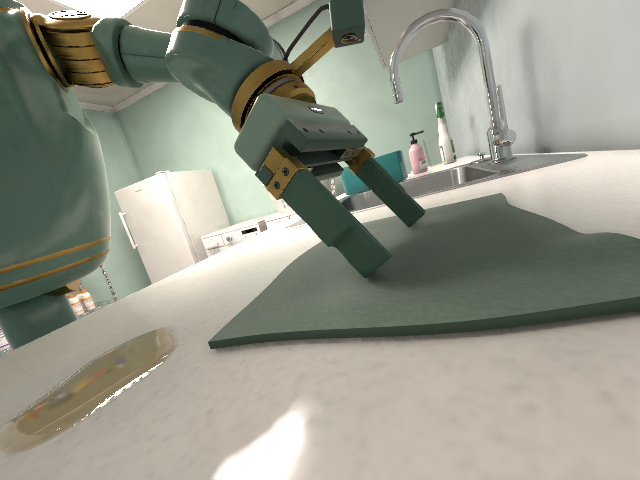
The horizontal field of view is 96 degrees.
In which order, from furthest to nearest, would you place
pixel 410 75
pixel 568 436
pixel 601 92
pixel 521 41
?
pixel 410 75 > pixel 521 41 > pixel 601 92 > pixel 568 436

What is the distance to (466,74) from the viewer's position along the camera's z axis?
1175 mm

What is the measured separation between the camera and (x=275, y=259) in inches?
12.86

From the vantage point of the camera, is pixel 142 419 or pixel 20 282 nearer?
pixel 142 419

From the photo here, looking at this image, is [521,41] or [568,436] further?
[521,41]

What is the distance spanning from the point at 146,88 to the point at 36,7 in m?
1.260

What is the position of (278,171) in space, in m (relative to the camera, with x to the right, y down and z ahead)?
(-0.025, -0.041, 0.172)

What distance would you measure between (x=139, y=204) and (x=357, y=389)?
2.925 m

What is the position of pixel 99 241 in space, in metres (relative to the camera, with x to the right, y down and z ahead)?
(-0.409, 0.003, 0.532)

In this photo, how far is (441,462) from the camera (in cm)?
6.3

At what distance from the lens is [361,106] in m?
2.349

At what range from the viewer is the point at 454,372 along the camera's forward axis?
8.6 cm

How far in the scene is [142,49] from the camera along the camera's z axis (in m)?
0.479

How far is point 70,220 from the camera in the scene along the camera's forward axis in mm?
468

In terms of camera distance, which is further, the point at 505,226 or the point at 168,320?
the point at 168,320

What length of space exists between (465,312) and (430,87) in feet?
8.182

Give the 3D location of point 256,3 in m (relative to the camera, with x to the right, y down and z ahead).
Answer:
(-0.480, -1.787, 2.166)

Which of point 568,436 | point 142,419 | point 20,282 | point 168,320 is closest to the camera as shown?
point 568,436

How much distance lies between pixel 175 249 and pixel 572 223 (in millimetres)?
2746

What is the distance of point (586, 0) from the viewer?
1.250 ft

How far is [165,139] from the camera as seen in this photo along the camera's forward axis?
304.2cm

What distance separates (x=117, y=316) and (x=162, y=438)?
0.232m

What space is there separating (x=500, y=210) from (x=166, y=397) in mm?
256
